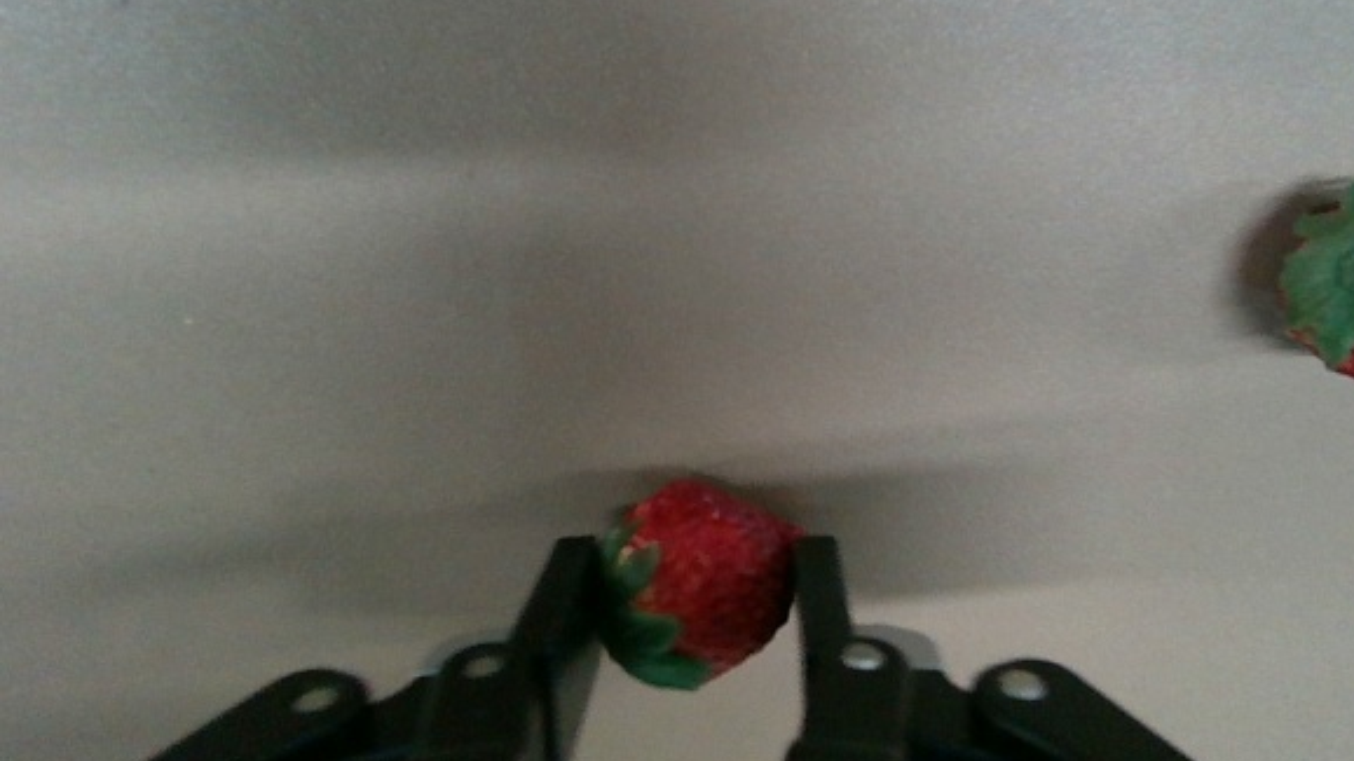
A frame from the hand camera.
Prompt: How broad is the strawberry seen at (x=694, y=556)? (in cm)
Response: 3.0

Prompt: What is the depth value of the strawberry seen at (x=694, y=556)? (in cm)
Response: 13.9

